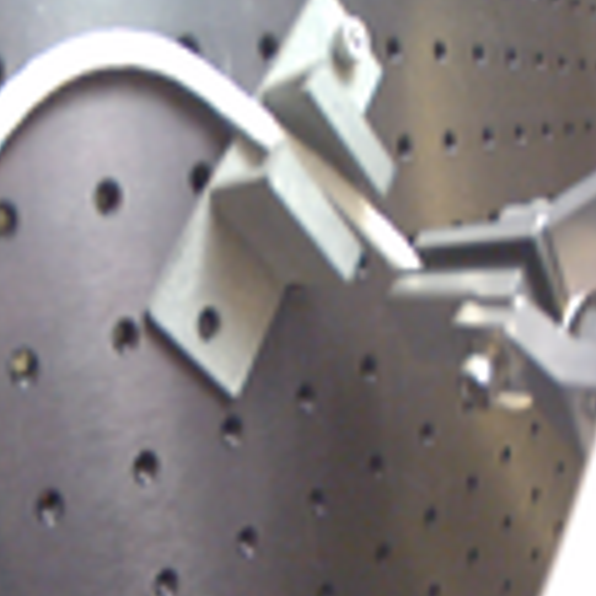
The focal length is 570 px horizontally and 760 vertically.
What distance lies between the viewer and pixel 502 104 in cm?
21.8

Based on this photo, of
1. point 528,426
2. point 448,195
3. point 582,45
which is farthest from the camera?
point 582,45

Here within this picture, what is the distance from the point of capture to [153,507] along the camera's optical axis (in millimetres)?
134

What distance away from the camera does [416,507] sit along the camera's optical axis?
194mm

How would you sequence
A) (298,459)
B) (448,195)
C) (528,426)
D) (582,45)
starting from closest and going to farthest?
(298,459), (448,195), (528,426), (582,45)

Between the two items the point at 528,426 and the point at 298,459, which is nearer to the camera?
the point at 298,459

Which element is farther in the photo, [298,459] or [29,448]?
[298,459]

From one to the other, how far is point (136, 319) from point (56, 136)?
37 millimetres

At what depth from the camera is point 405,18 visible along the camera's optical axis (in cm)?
18.1

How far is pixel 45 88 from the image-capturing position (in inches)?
4.31

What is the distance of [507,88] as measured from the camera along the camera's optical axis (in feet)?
0.722

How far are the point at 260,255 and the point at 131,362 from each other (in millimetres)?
39

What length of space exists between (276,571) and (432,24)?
14.8 centimetres

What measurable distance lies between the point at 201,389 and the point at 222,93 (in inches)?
2.20

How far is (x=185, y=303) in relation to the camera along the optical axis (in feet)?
0.440

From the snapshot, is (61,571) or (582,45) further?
(582,45)

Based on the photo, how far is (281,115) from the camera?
143 millimetres

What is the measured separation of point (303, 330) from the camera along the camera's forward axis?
0.525ft

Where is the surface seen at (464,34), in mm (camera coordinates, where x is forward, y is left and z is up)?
(201, -64, 76)

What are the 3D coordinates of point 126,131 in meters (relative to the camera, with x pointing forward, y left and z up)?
(0.126, 0.040, 0.029)

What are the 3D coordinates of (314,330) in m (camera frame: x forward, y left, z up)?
(0.163, -0.005, -0.007)

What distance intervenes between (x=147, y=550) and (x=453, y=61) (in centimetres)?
16.2

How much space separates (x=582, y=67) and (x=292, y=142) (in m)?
0.210
